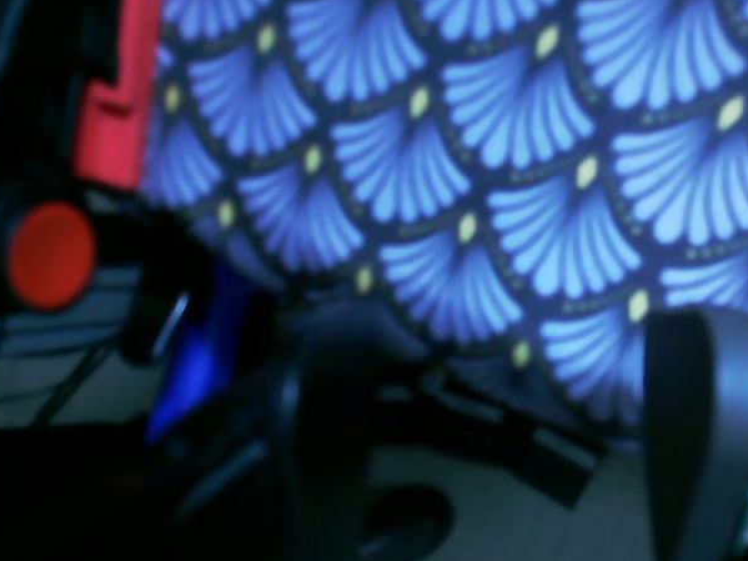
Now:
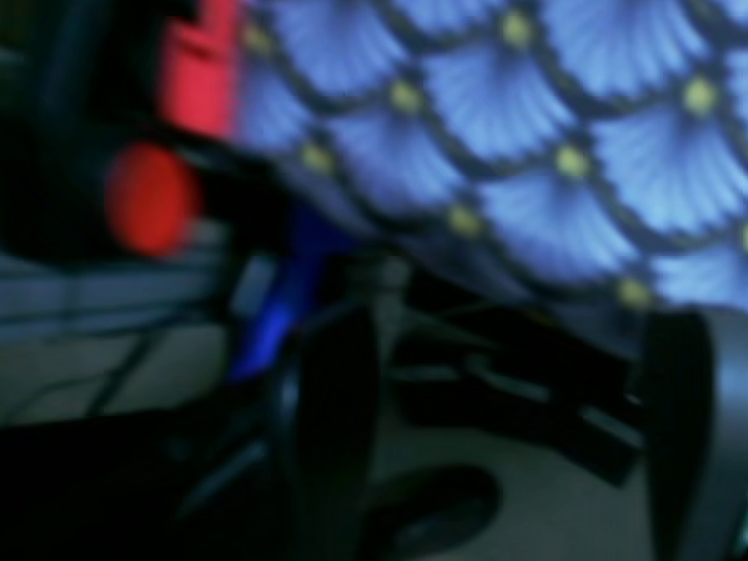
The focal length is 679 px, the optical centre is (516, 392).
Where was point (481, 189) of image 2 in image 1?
[385, 251]
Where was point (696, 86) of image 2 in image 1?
[586, 165]
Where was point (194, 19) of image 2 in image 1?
[113, 78]
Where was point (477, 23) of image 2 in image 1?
[381, 96]
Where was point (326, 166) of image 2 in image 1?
[239, 223]
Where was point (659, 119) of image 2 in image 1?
[552, 193]
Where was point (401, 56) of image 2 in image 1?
[311, 123]
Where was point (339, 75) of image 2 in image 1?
[253, 138]
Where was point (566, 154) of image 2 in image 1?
[467, 222]
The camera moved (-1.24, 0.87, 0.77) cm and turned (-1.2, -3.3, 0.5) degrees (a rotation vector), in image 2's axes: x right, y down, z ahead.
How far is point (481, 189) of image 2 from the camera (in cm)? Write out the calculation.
Match in image 1: (385, 251)
Lens distortion: small
With the camera's turn undone = (385, 251) rotated by (1.2, 3.3, -0.5) degrees = (423, 238)
Disparity in x = 423 − 481 = -58 px
Pixels from centre = 423 − 516 = -93 px
Depth = (focal length × move right − pixels from centre × move ahead) / disparity = (679 × (-1.24) − (-93) × 0.77) / (-58) = (-841.96 − (-71.61)) / (-58) = -770.35 / (-58) = 13.3 cm
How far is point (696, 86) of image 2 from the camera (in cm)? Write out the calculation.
Match in image 1: (586, 165)
Lens distortion: small
With the camera's turn undone = (586, 165) rotated by (1.2, 3.3, -0.5) degrees = (624, 146)
Disparity in x = 624 − 696 = -72 px
Pixels from centre = 624 − 516 = 108 px
Depth = (focal length × move right − pixels from centre × move ahead) / disparity = (679 × (-1.24) − 108 × 0.77) / (-72) = (-841.96 − 83.16) / (-72) = -925.12 / (-72) = 12.8 cm
